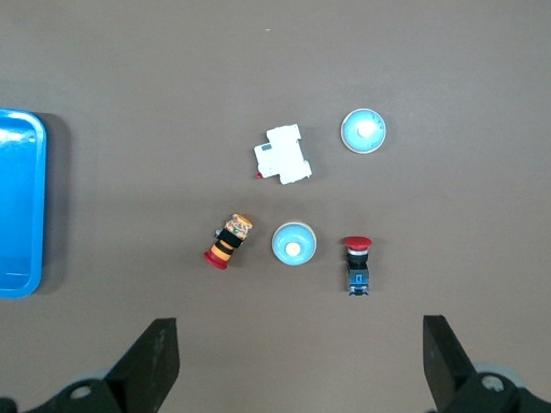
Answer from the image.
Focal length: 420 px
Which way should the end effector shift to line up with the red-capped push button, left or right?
Right, that's it.
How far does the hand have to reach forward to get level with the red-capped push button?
That'd be 0.417 m.
